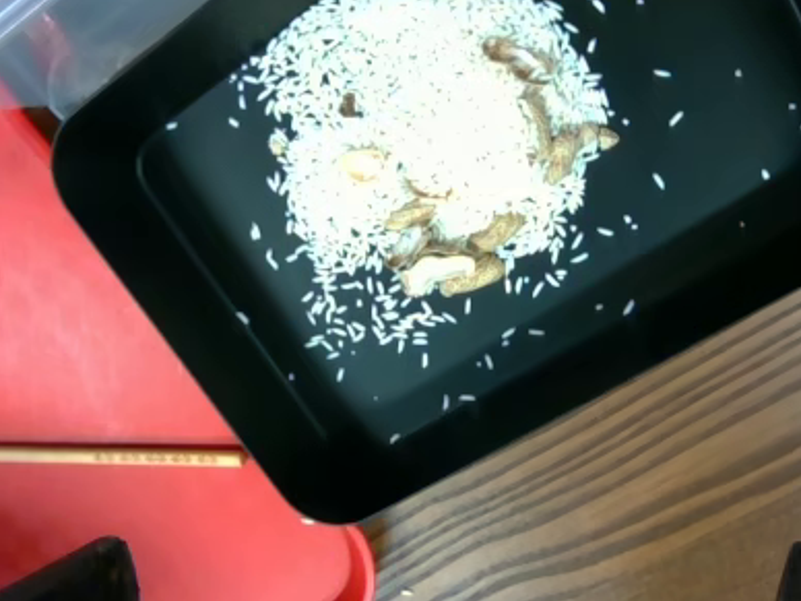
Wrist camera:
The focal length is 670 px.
Question: what's the side-to-side gap from the fingers to the black tray at <740, 236>
Answer: From here, 4.3in right.

Question: In the direction the fingers point, how far is the black tray at <740, 236> ahead of the jaws?
Answer: I'd say 7.1in.

